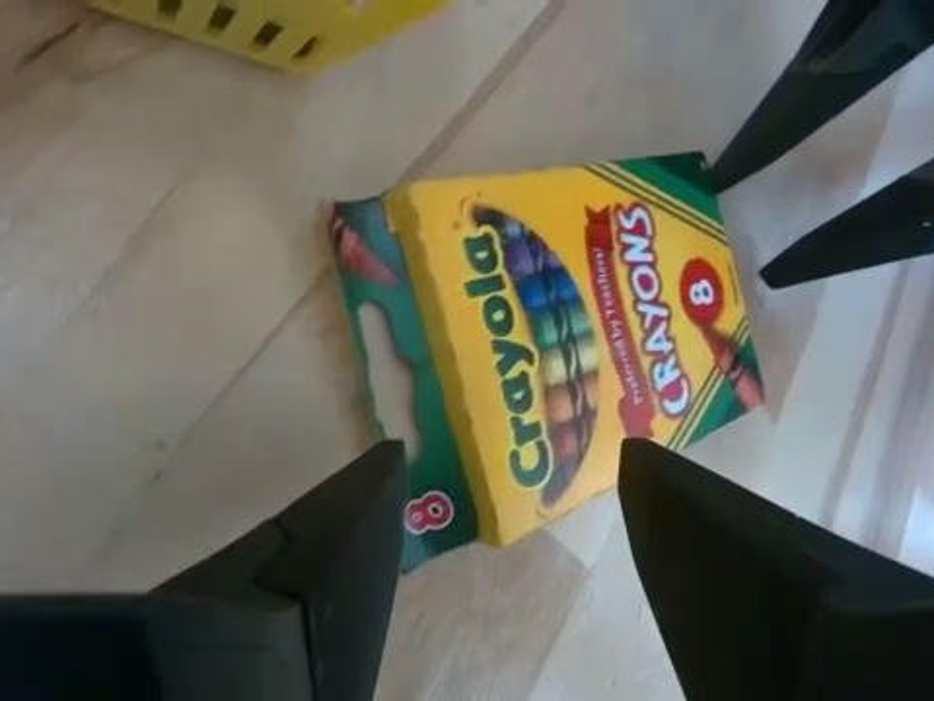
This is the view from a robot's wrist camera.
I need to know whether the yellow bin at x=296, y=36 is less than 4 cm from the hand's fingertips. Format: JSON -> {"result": false}
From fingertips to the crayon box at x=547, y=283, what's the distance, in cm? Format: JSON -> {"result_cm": 4.0}
